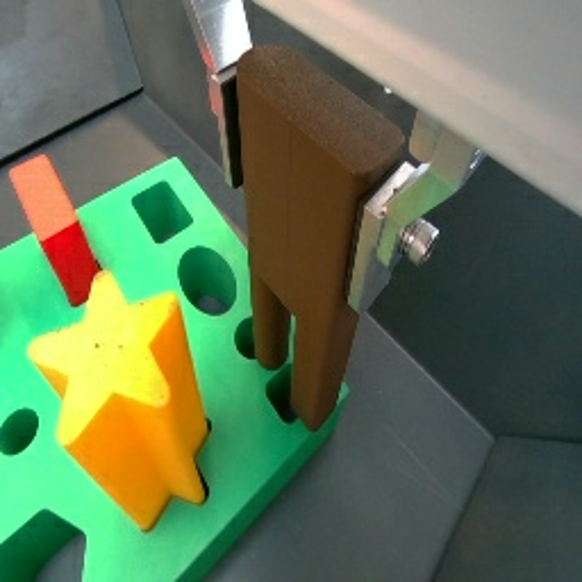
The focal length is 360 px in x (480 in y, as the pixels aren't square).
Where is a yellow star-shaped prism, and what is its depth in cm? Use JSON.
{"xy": [128, 387], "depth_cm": 12.1}
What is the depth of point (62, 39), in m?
0.414
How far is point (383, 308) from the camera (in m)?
0.312
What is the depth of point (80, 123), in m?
0.428
